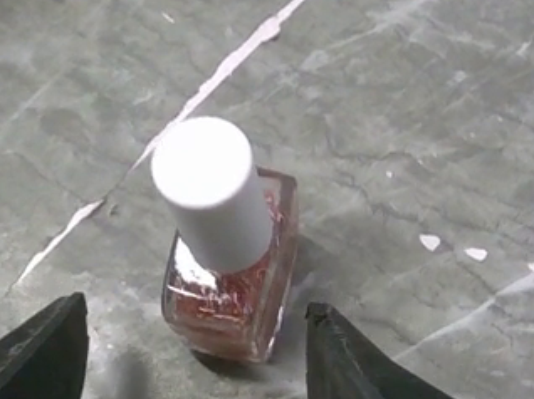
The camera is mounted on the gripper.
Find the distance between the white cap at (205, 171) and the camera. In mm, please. Its depth is about 108 mm.
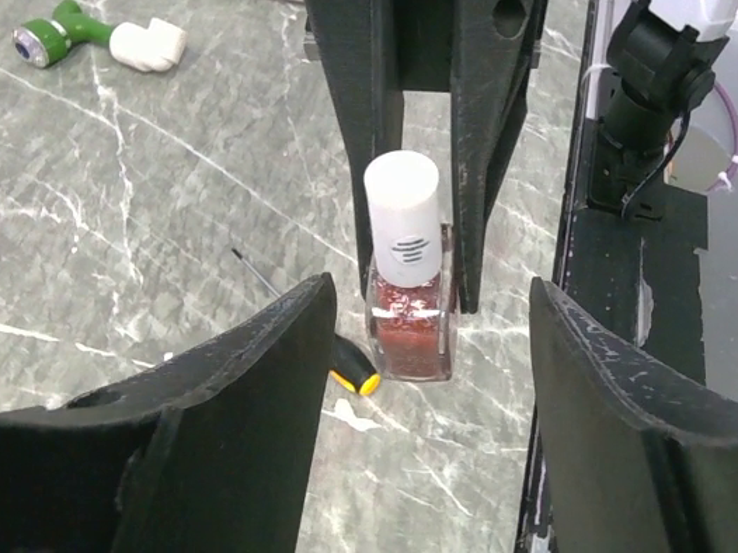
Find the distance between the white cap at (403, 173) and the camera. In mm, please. Its depth is about 125 mm.
